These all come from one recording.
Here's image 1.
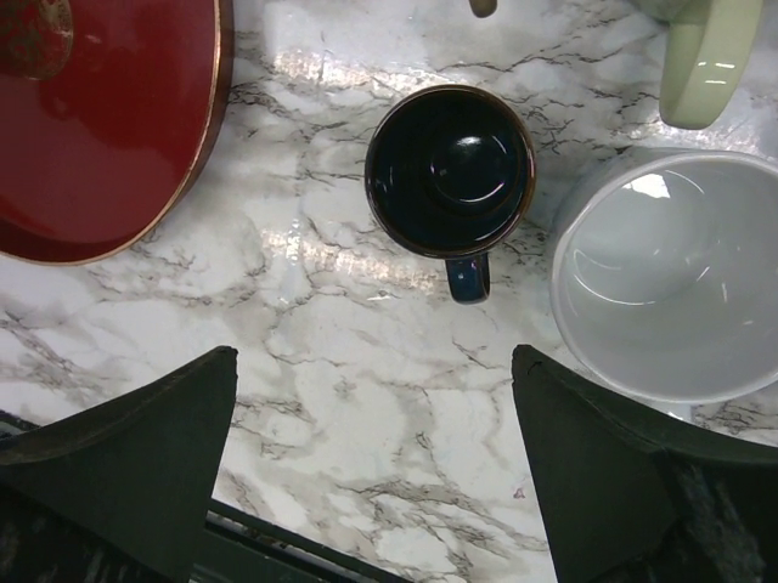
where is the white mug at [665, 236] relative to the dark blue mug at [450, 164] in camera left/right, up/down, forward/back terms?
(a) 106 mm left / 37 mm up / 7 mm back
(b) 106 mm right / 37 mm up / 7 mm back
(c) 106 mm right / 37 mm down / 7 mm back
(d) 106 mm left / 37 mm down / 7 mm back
(c)
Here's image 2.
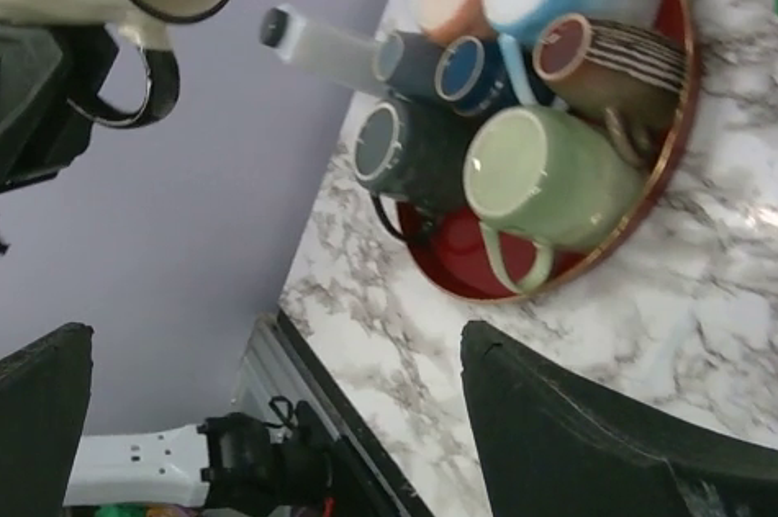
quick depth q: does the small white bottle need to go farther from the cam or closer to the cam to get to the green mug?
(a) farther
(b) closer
(b)
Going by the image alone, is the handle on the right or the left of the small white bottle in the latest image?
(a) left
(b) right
(b)
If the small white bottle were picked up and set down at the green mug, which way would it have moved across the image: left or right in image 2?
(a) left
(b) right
(b)
